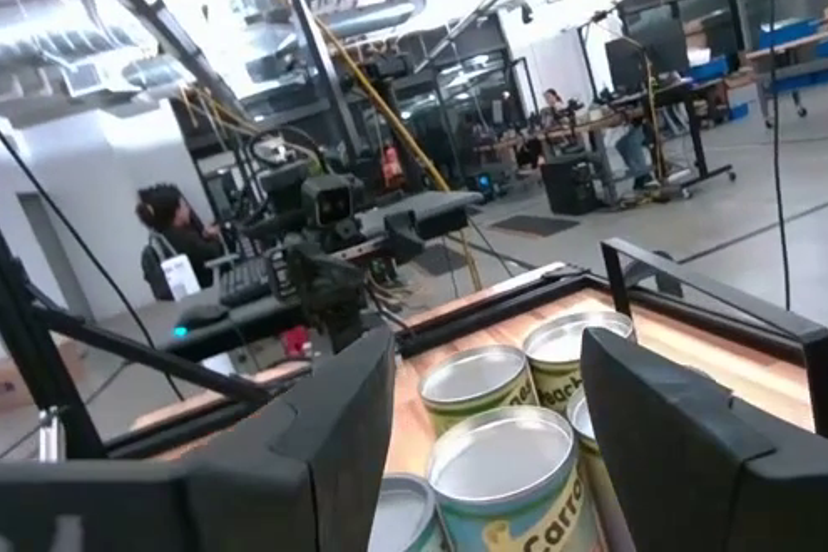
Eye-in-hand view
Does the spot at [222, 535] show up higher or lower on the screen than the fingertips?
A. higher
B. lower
B
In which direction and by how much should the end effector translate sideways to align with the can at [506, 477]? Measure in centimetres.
right by 1.4 centimetres
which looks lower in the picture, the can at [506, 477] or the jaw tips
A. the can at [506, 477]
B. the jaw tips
A
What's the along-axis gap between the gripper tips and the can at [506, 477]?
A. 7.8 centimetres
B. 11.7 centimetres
A
